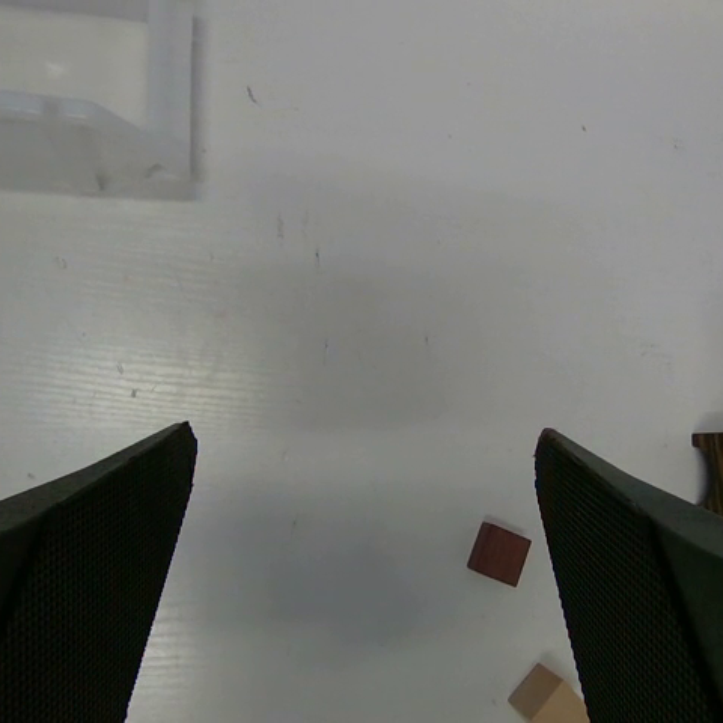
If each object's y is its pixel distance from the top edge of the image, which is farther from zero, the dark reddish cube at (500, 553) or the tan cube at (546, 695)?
the tan cube
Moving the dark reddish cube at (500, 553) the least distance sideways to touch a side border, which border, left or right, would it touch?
right
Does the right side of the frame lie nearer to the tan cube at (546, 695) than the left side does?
yes
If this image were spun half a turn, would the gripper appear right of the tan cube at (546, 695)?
yes
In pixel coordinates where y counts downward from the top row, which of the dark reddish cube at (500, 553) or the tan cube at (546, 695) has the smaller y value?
the dark reddish cube
